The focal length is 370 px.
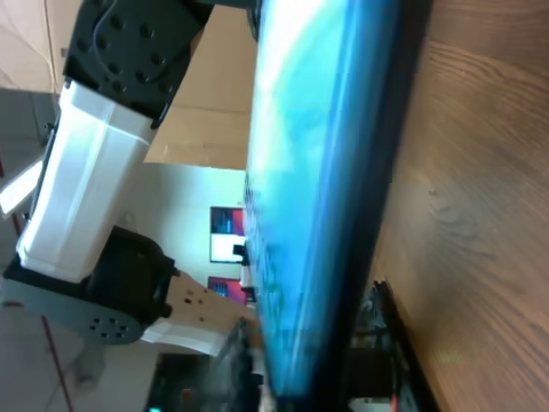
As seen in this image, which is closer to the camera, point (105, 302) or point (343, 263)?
point (343, 263)

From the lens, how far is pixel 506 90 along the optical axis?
34.1 centimetres

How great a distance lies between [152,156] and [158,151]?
0.060 ft

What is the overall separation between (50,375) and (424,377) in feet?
16.229

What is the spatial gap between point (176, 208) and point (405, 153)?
12.329 ft

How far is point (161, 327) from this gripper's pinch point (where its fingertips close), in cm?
29.2

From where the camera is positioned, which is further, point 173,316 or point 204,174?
point 204,174

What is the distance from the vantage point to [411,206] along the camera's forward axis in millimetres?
524

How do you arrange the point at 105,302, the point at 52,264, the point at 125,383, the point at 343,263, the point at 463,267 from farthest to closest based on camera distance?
the point at 125,383, the point at 463,267, the point at 105,302, the point at 52,264, the point at 343,263

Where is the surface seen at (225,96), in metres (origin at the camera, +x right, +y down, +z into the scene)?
(-0.115, -0.261, 0.887)

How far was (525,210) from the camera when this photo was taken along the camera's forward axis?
1.017 ft

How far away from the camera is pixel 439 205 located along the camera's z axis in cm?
44.7

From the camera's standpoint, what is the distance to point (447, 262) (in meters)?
0.422

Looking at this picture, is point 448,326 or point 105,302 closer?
point 105,302

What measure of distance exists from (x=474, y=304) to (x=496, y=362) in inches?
2.23

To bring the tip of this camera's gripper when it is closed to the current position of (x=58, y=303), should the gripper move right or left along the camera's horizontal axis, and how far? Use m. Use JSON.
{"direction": "left", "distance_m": 0.185}

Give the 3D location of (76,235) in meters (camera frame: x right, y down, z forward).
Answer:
(-0.154, 0.023, 0.288)

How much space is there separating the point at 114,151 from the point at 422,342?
42.3 cm

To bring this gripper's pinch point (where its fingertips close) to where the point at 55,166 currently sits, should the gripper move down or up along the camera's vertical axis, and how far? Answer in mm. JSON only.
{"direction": "up", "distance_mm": 62}

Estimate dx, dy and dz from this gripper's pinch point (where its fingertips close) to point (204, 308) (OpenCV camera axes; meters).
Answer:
(-0.075, 0.073, 0.297)

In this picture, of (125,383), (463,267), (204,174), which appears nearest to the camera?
(463,267)

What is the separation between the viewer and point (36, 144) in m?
3.546

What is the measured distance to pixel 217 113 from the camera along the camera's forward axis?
0.903 meters

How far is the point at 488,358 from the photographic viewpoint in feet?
1.125

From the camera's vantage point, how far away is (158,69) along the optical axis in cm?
22.3

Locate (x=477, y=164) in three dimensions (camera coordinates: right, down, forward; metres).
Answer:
(0.209, -0.043, 0.378)

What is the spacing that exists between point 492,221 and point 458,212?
0.058 m
